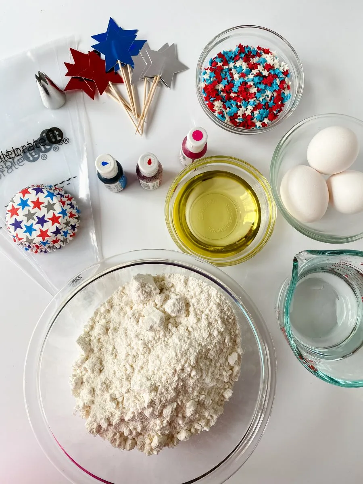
Side to side, the width of the white egg at (304, 193) is about 4.2 centimeters.
The longest measurement of the wooden toothpick at (148, 101) is around 6.1 centimeters.
The wooden toothpick at (148, 101) is at a depth of 36.3 centimeters.
The distance from the camera to the glass bowl of cooking oil at (220, 210) comes out to 37.9 centimeters.
The star-patterned cupcake liner at (42, 218) has a depth from the camera of 34.3 centimeters.
The glass bowl of cooking oil at (220, 210) has a width of 10.7 centimeters.
